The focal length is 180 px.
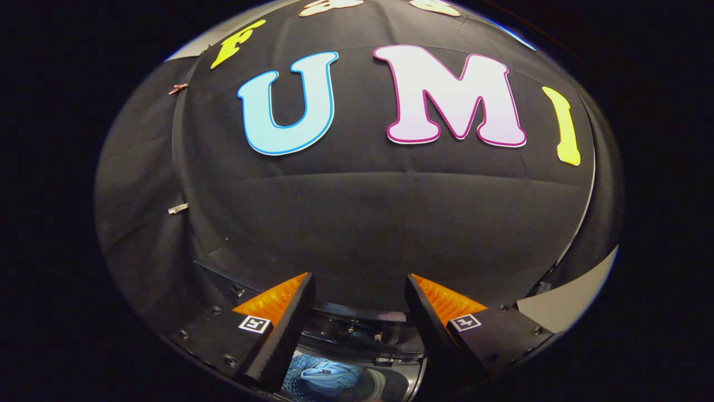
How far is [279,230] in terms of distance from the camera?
0.528 m

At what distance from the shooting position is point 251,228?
556 mm

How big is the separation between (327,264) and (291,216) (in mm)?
207

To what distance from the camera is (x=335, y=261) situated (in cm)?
53.1

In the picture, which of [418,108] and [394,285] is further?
[394,285]

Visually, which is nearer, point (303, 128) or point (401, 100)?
point (401, 100)

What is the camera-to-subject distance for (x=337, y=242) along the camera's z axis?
0.496 m

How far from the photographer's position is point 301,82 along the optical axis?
329mm

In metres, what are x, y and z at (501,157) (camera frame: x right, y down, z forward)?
(0.321, -0.134, 0.315)

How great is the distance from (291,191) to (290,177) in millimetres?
45

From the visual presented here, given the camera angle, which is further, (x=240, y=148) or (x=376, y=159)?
(x=240, y=148)

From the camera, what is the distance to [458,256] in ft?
1.442

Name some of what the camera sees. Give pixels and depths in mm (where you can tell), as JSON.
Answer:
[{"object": "washing machine", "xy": [362, 338]}, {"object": "blue garment", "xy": [326, 373]}, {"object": "black cloth wall", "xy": [362, 212], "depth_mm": 443}]

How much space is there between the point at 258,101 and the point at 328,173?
331 mm

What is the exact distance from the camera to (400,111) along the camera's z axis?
329 millimetres

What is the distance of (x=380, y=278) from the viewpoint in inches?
20.76

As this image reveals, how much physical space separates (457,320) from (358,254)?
0.448 m

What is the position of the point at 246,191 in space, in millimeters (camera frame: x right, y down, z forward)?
(-366, -63, 494)
